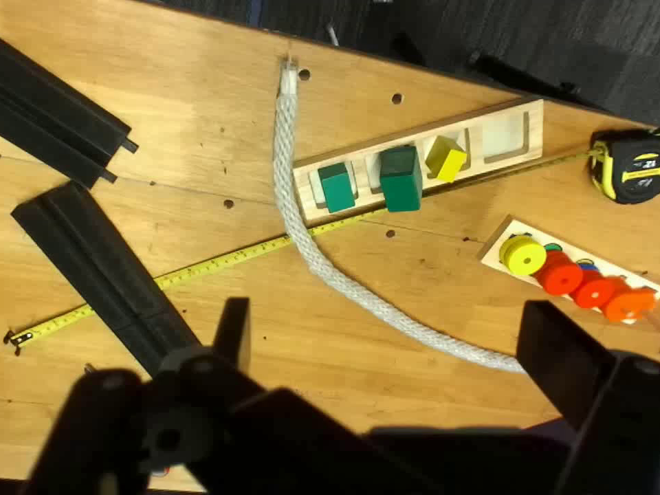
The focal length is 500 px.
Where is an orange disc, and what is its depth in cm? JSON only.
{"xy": [560, 273], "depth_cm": 50.4}
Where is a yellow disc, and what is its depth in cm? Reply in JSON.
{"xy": [524, 253], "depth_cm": 48.5}
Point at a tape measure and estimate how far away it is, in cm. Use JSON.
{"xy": [634, 166], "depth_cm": 42.7}
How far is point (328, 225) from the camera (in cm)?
47.6
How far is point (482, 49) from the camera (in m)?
1.240
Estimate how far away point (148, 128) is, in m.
0.416
